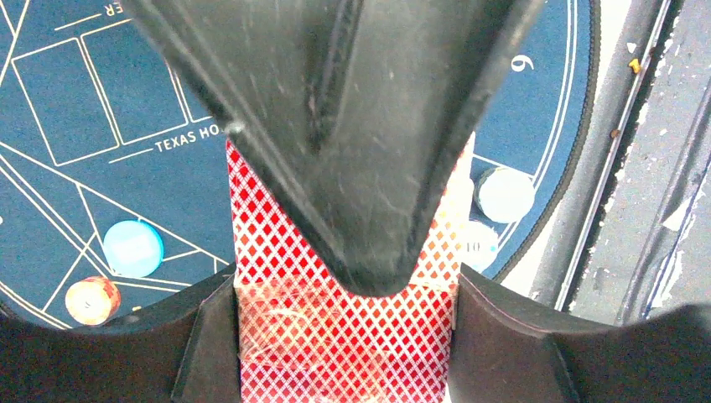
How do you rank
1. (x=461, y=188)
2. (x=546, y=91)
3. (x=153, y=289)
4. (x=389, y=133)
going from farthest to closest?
(x=153, y=289) > (x=546, y=91) > (x=461, y=188) > (x=389, y=133)

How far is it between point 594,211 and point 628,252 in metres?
0.04

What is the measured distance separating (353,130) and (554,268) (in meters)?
0.30

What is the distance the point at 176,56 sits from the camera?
48mm

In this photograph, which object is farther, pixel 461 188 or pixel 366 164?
pixel 461 188

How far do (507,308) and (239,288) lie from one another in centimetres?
7.2

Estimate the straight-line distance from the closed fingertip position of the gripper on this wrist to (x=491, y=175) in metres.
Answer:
0.16

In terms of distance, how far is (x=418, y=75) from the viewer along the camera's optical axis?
58mm

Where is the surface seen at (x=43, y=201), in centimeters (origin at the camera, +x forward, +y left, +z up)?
(30.6, 26.9, 0.4)

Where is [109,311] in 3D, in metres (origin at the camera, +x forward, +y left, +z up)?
(0.307, 0.213, -0.092)

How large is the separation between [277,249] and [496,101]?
235 millimetres

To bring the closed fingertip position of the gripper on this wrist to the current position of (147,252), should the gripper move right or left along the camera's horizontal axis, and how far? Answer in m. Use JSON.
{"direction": "left", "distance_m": 0.176}

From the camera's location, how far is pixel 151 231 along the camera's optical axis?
30.2cm

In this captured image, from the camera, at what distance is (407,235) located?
71 millimetres

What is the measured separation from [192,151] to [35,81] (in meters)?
0.14

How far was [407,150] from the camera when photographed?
0.06m

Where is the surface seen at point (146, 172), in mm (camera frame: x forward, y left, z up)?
(298, 175, 27)

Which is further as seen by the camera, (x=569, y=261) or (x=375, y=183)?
(x=569, y=261)

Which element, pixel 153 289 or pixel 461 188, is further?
pixel 153 289

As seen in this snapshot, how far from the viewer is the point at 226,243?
305mm

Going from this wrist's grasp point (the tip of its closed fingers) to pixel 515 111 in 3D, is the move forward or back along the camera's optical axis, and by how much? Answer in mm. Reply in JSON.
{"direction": "forward", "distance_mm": 126}

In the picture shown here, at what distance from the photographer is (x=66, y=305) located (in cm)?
32.1

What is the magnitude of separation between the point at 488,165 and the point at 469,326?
0.888 feet

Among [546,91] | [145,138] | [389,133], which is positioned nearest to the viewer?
[389,133]

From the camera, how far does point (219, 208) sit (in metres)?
0.30

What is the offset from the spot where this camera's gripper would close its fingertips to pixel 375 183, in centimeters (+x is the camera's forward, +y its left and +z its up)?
(-8.3, -0.5, 2.3)

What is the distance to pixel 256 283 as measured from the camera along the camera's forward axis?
103mm
